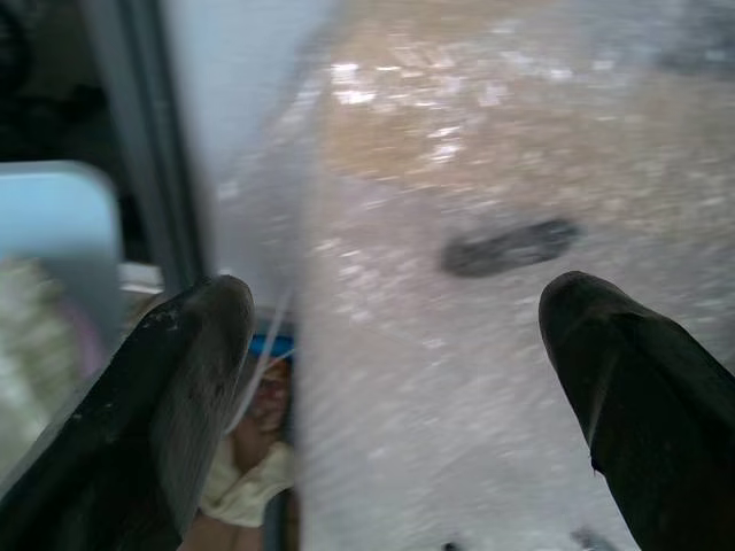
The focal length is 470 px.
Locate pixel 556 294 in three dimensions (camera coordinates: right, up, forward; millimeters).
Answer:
(38, -4, 97)

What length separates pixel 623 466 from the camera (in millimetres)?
74

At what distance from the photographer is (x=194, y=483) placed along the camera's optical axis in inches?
2.88

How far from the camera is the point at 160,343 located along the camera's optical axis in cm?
6.8

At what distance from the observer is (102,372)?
0.064 metres

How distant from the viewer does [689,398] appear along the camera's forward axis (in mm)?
61

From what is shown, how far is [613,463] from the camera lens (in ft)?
0.249

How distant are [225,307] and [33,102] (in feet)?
3.527

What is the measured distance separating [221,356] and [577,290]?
6.8 centimetres

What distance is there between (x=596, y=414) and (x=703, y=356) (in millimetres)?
20

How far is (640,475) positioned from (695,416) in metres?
0.016

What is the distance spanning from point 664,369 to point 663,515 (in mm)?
21

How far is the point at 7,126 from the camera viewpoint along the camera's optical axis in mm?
922

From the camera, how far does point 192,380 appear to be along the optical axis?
0.229 feet

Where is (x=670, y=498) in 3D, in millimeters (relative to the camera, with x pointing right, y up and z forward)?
(41, -31, 64)

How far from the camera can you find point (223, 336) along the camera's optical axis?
8.4 centimetres

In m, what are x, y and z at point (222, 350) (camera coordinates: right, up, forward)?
(-0.027, -0.014, 0.083)
